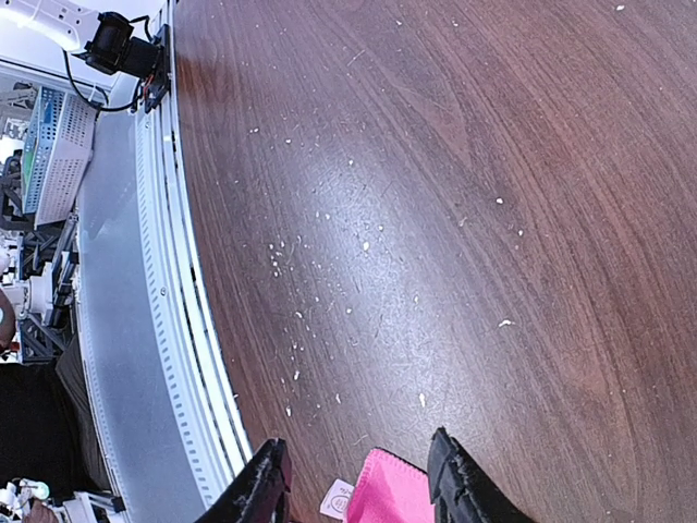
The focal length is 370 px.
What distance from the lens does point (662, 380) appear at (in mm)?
132

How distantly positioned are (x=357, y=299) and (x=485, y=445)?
123 mm

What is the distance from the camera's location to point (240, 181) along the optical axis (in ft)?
1.072

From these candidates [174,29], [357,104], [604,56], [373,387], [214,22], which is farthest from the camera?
[174,29]

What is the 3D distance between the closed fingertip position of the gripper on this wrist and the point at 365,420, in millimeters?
149

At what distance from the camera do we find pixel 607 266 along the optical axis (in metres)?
0.156

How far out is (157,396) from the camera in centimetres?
39.9

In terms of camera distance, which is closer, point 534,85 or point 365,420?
point 534,85

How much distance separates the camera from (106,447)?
54.9 cm

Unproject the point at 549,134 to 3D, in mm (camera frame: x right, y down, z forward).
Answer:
(108, -69, 177)

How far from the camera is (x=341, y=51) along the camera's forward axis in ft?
0.882

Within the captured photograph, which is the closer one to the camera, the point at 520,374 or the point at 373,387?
the point at 520,374

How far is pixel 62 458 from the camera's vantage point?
0.618 metres

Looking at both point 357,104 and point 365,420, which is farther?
point 357,104

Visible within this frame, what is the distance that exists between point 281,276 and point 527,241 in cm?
18.2

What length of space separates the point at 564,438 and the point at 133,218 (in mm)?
561

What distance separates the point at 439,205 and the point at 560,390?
12.6 cm

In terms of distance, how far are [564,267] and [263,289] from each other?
224 mm

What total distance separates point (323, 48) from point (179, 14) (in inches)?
17.37

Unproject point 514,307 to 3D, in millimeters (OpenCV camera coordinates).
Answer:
(86, 26, 184)

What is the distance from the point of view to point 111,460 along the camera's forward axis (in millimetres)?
532

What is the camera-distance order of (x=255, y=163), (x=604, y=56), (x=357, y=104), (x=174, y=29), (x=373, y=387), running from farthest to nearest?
(x=174, y=29)
(x=255, y=163)
(x=357, y=104)
(x=373, y=387)
(x=604, y=56)

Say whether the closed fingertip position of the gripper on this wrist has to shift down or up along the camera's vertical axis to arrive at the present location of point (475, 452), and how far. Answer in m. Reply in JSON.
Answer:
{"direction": "down", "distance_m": 0.057}

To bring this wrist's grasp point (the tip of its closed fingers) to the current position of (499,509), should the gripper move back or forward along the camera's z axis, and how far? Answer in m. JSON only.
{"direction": "back", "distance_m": 0.036}

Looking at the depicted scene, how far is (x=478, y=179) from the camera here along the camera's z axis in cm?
20.1

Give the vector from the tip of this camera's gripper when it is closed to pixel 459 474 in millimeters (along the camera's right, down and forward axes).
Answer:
(22, -6, -21)

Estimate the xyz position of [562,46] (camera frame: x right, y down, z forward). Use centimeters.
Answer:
(12.4, -12.7, 17.1)
